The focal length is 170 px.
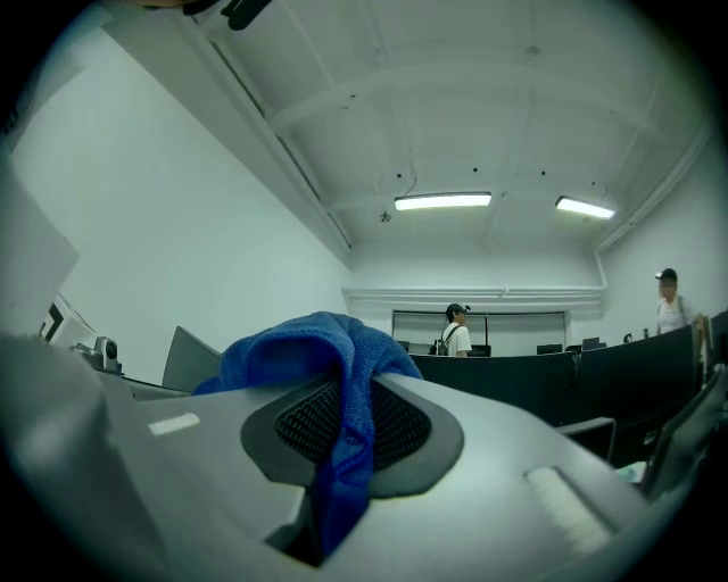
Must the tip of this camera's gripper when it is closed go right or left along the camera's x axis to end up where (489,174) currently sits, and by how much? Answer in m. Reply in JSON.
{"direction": "right", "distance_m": 1.749}

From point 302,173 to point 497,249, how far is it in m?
3.50

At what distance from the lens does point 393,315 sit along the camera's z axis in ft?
10.42

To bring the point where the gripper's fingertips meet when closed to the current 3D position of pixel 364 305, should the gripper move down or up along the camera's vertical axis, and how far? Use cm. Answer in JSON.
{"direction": "down", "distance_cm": 31.4}

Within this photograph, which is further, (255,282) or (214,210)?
(255,282)

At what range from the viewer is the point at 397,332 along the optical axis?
3152mm

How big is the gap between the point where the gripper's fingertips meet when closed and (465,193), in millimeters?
2264

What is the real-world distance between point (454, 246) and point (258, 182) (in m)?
3.14

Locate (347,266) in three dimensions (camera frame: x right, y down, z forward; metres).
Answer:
(-0.329, -0.419, 3.584)

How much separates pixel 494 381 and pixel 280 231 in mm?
2044

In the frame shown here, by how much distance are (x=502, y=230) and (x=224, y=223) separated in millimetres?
3876

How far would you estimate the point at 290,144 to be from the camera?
185.7 cm

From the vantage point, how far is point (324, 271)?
101.03 inches

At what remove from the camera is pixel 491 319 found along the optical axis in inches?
103.42

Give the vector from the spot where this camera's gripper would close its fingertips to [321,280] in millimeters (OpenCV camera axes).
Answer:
(-601, -144, 2352)

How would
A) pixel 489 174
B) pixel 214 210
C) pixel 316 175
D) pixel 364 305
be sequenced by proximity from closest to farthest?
pixel 214 210
pixel 489 174
pixel 316 175
pixel 364 305

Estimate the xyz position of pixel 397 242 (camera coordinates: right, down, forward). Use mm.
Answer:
(692, -883, 3369)

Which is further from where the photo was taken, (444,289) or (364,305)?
(364,305)

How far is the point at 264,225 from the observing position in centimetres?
152.6

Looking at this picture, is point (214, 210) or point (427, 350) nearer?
point (214, 210)

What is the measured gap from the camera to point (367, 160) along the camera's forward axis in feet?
6.78

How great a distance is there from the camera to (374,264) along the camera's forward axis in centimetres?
339.6

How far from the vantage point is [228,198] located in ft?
3.68

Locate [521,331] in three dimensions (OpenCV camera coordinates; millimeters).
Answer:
(2800, 796, 2359)

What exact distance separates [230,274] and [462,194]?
2.45 meters

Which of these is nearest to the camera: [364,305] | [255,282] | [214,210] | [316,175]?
[214,210]

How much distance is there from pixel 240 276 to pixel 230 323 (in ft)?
1.29
